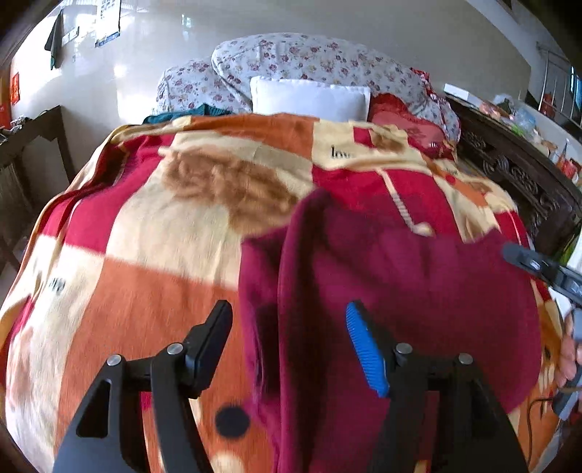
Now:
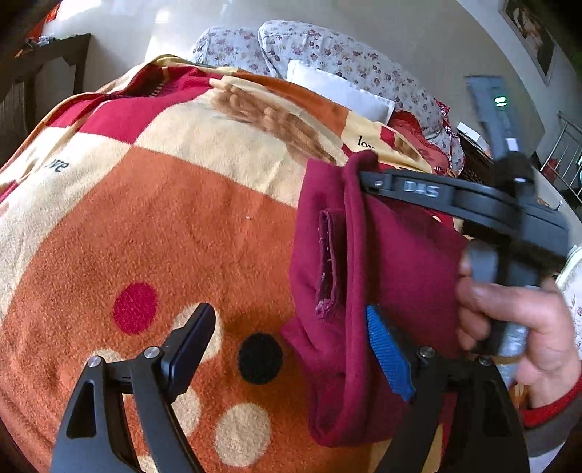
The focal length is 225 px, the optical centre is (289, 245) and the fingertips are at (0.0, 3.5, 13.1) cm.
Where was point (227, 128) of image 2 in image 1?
[171, 219]
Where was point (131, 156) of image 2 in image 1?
[107, 268]
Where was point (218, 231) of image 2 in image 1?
[184, 324]
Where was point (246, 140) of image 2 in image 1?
[189, 228]
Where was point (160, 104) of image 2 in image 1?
[118, 200]
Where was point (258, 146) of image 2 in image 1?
[201, 231]
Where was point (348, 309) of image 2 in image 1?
[281, 389]
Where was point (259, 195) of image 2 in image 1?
[209, 285]
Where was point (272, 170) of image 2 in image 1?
[216, 256]
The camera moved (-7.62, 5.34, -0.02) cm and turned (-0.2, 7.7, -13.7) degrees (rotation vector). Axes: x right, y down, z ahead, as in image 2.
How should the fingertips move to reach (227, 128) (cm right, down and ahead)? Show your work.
Same point in image 1: (171, 219)
Lens distortion: large, but it has little effect on this depth
Corrected for the turn = (171, 219) rotated by (0.2, -7.7, 13.7) degrees = (140, 183)
Shift in x = 140 − 227 = -87 px
Pixels from centre = 140 − 289 = -149 px
Depth = (focal length × move right − pixels from centre × move ahead) / shift = (225 × (-7.62) − (-149) × (-0.02)) / (-87) = (-1714.5 − 2.98) / (-87) = -1717.48 / (-87) = 19.7 cm
Right of the camera ≈ -6.3 cm
Down from the camera ≈ -11.8 cm
From the fingertips = (right, down, depth) − fingertips = (-6.3, -11.8, 19.7) − (0.0, 3.5, 13.1) = (-6.3, -15.3, 6.6) cm
Between the fingers? no
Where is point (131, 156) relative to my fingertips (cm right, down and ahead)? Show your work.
Same point in image 1: (107, 268)
Lens distortion: too large to triangulate
Estimated depth ≈ 15.0 cm
Right of the camera ≈ -14.0 cm
Down from the camera ≈ -7.8 cm
From the fingertips = (right, down, depth) − fingertips = (-14.0, -7.8, 15.0) − (0.0, 3.5, 13.1) = (-14.0, -11.3, 1.9) cm
Between the fingers? no
